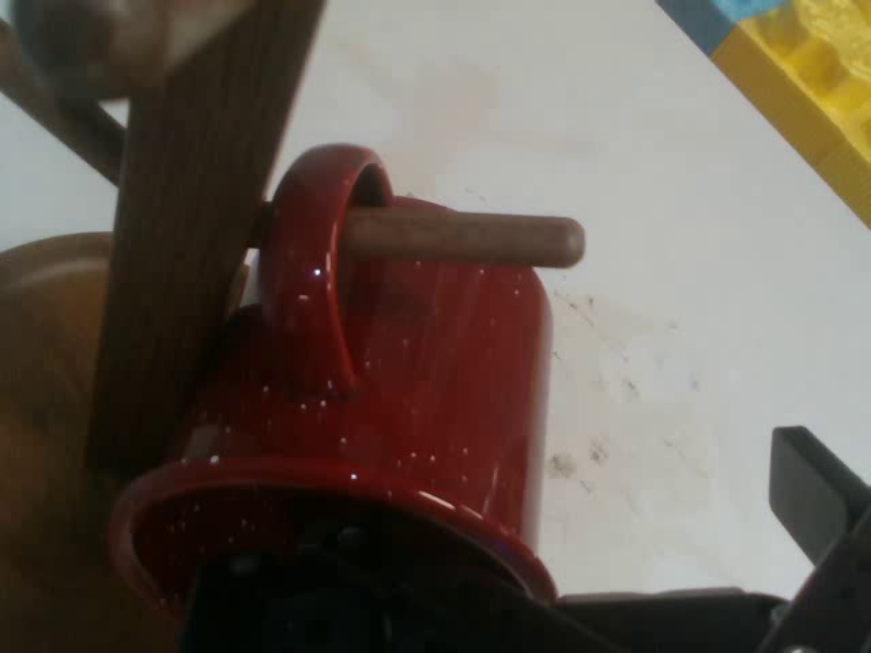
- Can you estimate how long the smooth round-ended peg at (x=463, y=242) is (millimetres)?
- 43 millimetres
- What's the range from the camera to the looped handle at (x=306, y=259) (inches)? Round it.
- 6 inches
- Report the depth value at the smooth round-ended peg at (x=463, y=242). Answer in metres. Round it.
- 0.15 metres
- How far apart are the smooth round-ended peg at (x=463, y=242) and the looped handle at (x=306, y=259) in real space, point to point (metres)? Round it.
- 0.03 metres
